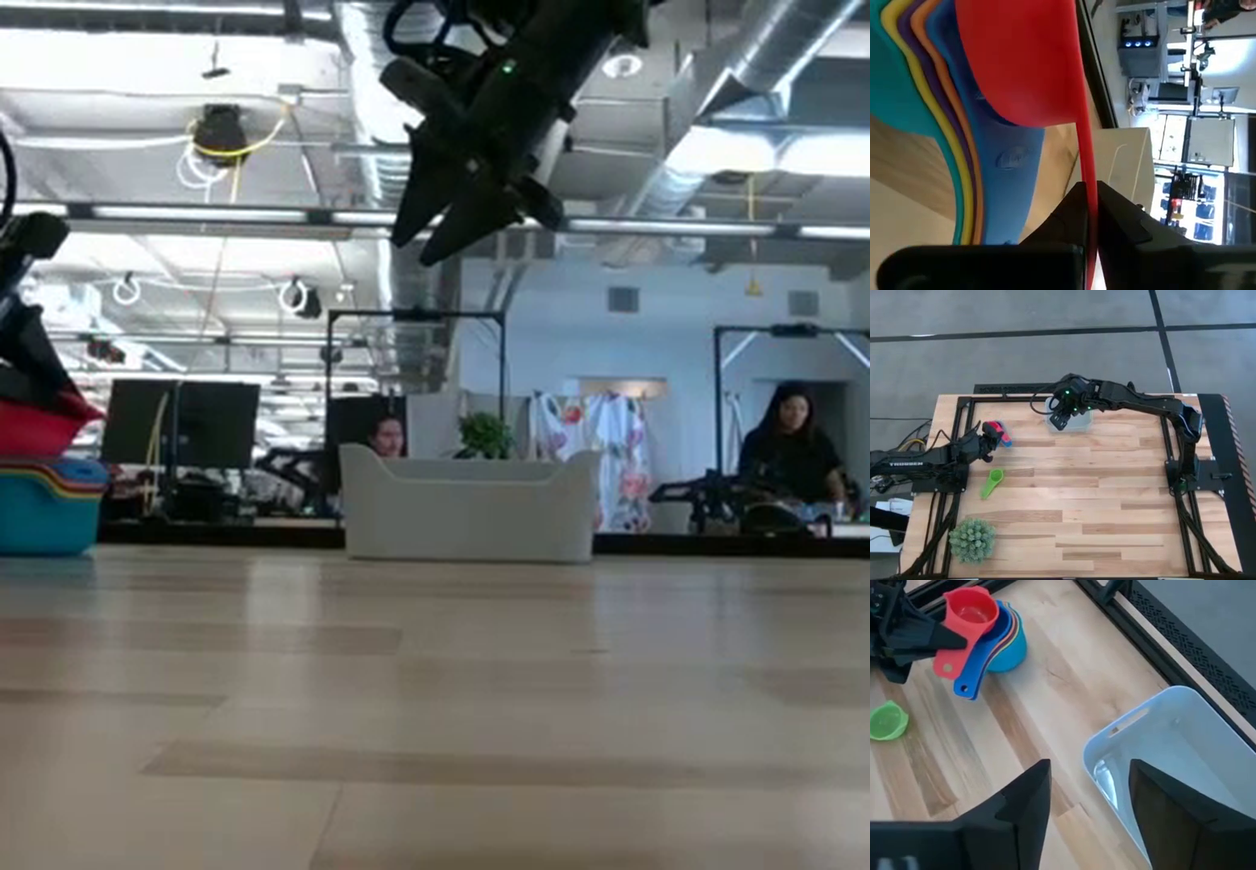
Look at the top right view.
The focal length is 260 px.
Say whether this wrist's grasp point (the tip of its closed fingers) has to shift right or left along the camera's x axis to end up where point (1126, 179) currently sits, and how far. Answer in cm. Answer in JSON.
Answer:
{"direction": "right", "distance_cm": 6.4}

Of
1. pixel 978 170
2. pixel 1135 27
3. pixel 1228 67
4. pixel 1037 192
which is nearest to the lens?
pixel 978 170

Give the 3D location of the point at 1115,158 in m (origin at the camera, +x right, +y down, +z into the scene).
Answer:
(0.067, 0.017, 0.333)

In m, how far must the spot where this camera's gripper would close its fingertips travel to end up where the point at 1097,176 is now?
0.214

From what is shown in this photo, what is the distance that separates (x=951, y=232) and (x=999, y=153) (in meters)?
0.096

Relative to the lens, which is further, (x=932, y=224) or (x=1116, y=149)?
(x=1116, y=149)

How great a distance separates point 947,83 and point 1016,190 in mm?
58

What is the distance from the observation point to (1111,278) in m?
0.076

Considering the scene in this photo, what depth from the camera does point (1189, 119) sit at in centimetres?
337.4

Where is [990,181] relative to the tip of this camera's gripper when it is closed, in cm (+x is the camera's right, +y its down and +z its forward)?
(-4.3, -0.4, 0.6)

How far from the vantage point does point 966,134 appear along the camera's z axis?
0.345ft

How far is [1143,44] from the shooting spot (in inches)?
103.70

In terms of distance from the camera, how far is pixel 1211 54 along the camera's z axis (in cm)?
291.7

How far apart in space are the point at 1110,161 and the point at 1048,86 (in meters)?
0.259

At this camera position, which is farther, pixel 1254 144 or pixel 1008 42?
pixel 1254 144

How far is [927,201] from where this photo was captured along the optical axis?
156 millimetres

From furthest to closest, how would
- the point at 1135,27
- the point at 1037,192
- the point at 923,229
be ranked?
1. the point at 1135,27
2. the point at 1037,192
3. the point at 923,229

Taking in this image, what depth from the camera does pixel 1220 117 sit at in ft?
10.757

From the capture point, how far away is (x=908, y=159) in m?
0.144

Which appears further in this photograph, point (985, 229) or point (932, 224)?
point (932, 224)

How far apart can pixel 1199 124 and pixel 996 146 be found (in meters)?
3.695

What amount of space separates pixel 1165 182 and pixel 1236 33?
1.886m

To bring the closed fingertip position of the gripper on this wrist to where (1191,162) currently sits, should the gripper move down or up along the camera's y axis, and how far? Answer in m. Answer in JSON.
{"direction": "down", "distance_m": 0.200}

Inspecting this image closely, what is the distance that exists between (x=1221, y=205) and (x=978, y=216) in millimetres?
3734

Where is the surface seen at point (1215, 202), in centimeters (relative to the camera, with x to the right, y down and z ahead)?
(190.1, 71.8, 320.3)

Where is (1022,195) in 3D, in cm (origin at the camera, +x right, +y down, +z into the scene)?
(-2.0, 2.5, 13.1)

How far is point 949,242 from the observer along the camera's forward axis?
17.5 centimetres
